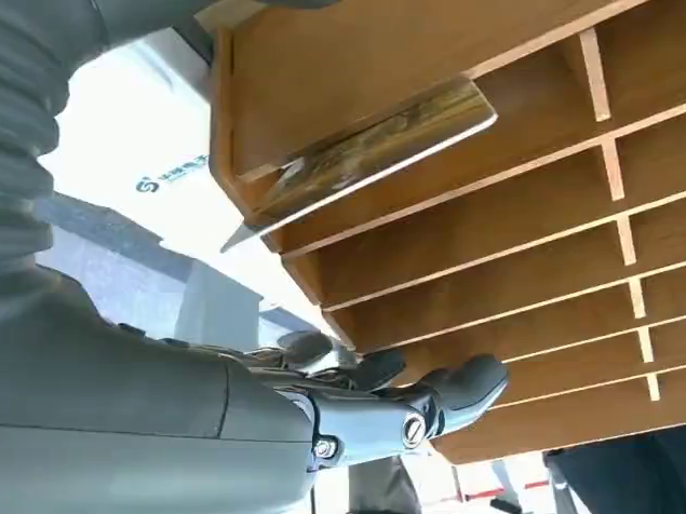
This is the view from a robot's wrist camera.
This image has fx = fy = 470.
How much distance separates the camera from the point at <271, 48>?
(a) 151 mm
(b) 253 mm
(a) 151 mm

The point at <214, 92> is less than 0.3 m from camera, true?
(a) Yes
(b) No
(a) Yes

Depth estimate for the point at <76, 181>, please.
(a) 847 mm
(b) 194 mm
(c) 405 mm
(b) 194 mm

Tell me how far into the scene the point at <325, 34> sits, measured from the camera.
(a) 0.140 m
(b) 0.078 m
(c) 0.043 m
(a) 0.140 m

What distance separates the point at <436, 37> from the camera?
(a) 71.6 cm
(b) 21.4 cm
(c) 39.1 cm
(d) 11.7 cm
(d) 11.7 cm

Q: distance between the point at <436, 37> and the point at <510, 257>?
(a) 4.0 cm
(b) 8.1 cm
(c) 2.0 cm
(b) 8.1 cm

